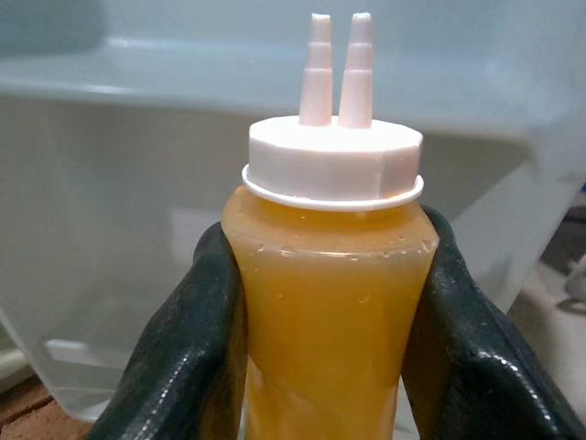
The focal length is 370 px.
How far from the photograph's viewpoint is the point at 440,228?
7.6cm

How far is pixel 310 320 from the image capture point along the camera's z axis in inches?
2.53

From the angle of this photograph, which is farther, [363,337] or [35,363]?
[35,363]

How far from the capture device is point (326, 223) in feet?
0.20

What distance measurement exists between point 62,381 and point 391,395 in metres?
0.35

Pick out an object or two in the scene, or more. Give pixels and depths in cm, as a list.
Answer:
- translucent plastic squeeze bottle (331, 302): 6.2 cm

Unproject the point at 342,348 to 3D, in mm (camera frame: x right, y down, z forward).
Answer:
(9, 24, 66)

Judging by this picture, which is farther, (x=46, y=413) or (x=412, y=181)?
(x=46, y=413)

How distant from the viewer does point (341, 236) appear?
61 millimetres

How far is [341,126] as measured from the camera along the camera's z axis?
0.224ft

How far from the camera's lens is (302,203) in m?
0.06

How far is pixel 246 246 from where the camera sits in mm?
66

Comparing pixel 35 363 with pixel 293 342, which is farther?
pixel 35 363

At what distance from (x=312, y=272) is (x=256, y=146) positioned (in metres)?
0.02

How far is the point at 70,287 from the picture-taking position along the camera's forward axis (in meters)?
0.32

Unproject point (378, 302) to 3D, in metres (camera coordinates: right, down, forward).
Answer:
(0.015, 0.015, 0.063)
